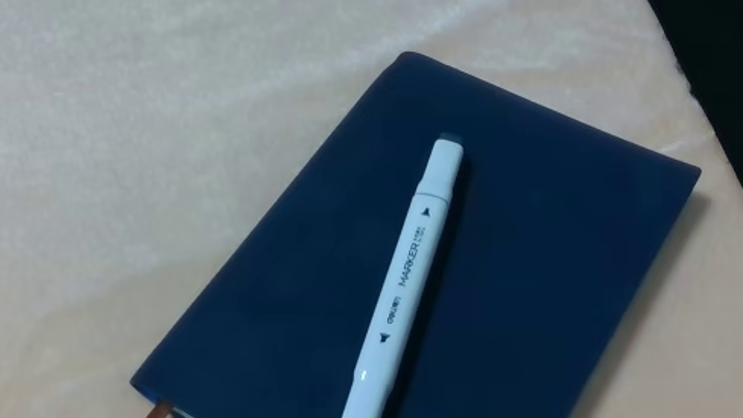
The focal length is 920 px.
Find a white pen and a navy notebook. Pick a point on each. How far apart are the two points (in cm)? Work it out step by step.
White pen: at (379, 362), depth ≈ 34.7 cm
Navy notebook: at (564, 210), depth ≈ 39.7 cm
Offset across the image ≈ 10.1 cm
Depth offset = 39.7 − 34.7 = 5.0 cm
Distance = √(offset across the image² + depth offset²) = √(10.1² + 5.0²) = 11.3 cm
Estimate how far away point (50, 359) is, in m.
0.374
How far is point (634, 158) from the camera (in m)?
0.410
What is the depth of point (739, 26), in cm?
45.7
